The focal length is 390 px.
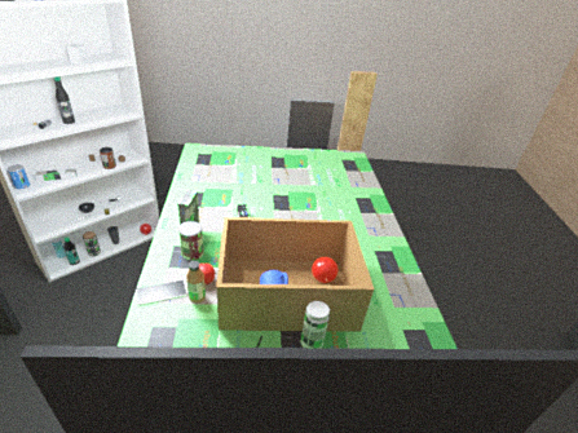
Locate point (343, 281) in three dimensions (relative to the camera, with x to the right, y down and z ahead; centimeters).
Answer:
(17.5, 21.4, 124.2)

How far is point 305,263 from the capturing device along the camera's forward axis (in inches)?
51.14

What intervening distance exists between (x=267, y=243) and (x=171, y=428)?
639 mm

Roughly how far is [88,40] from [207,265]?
1587 millimetres

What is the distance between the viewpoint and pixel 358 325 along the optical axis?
3.496 feet

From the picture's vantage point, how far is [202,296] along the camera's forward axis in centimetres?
111.1

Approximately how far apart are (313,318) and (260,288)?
0.493 feet

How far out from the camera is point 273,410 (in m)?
0.70

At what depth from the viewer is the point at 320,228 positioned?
1226mm

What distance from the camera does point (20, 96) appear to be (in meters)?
1.93

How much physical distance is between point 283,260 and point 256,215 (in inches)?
11.25

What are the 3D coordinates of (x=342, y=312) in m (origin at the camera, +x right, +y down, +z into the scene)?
(0.142, 0.261, 1.030)

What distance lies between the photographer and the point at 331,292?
98.4 cm

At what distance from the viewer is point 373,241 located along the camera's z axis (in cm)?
143.6

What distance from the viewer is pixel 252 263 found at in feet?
4.19

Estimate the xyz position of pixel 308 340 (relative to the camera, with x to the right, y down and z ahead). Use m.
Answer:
(0.050, 0.326, 0.985)
